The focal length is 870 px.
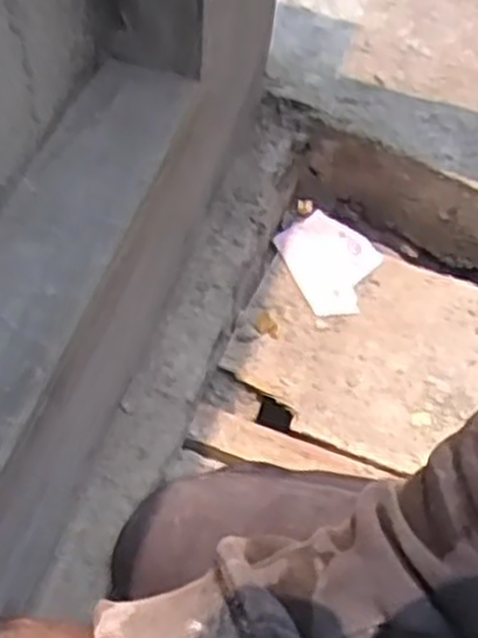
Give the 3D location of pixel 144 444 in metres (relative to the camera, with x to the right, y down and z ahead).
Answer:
(-0.078, 0.104, 0.717)

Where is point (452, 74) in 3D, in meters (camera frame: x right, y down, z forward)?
(0.235, -0.269, 0.963)

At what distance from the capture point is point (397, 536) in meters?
0.346

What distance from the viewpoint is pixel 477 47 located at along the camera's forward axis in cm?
99.7

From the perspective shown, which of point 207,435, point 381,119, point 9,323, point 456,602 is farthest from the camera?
point 381,119

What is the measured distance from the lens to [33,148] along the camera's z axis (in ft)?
2.006

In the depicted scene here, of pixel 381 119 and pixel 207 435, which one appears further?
pixel 381 119

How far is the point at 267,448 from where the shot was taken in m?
0.773

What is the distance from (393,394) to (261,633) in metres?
0.521

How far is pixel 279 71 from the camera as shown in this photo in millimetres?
935

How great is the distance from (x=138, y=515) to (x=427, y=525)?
0.339 meters

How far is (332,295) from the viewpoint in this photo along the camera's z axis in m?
0.898

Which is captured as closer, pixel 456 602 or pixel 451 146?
pixel 456 602

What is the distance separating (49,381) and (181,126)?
0.252m

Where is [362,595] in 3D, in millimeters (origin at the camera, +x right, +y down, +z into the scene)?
(48, 107, 334)

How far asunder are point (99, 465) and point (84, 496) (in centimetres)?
2.7

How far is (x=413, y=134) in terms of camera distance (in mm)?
904

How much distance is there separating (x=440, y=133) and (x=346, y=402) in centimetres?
30.4

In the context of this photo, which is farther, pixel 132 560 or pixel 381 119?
pixel 381 119

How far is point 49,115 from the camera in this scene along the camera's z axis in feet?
2.047

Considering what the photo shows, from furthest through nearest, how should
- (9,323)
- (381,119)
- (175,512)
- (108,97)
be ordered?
(381,119) > (108,97) > (175,512) > (9,323)

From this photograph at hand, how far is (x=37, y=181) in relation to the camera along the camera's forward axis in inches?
24.08

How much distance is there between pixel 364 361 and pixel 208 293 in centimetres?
17.7
